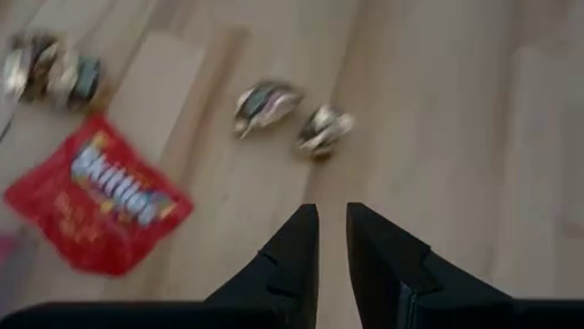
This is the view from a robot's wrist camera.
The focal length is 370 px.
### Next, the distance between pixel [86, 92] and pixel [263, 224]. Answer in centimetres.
It's about 13.3 cm.

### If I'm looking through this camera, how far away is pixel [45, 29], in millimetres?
242 mm, roughly.

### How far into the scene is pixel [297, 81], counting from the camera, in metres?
Estimated at 0.262 m.

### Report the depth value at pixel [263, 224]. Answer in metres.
That's 0.233 m.

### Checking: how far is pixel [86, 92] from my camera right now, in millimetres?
The depth is 220 mm.

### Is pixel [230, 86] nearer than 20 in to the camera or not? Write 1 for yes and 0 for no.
1

